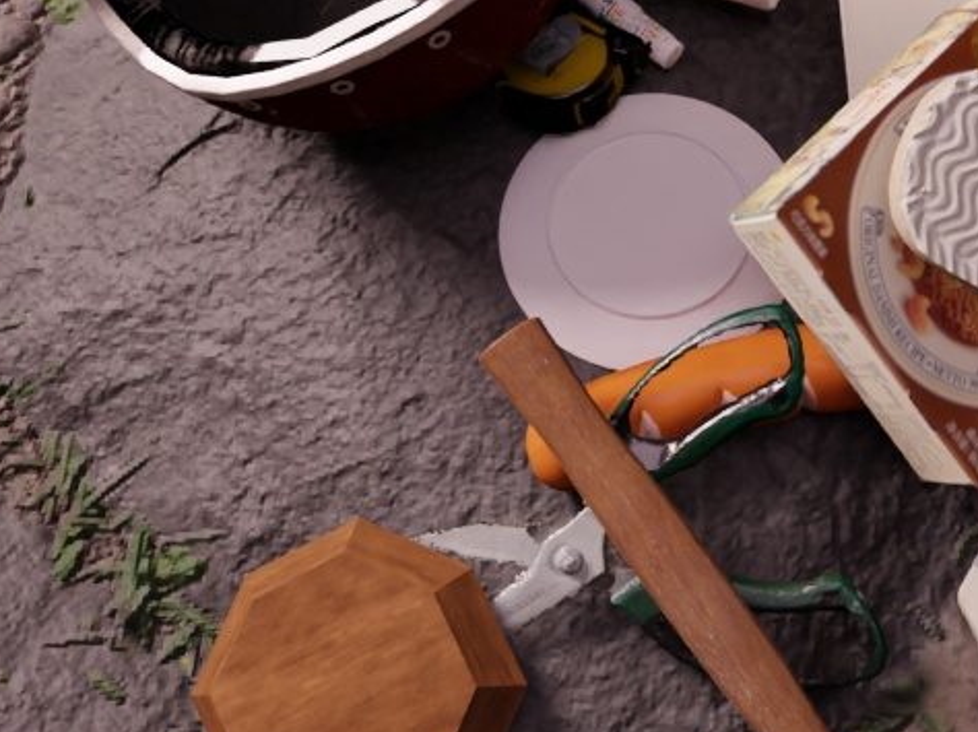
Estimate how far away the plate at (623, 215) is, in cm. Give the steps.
Endpoints: (505, 281), (771, 281)
Real size ≈ 11.7 cm
Apparent size = 771 - 505 = 266 px
Focal length ≈ 1890 px
Depth = focal length * real size / apparent size = 1890 * 11.7 / 266 = 83.1 cm
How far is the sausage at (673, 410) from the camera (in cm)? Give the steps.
Endpoints: (523, 451), (838, 364)
Real size ≈ 13.6 cm
Apparent size = sqrt((838 - 523)^2 + (451 - 364)^2) = 327 px
Depth = focal length * real size / apparent size = 1890 * 13.6 / 327 = 78.6 cm
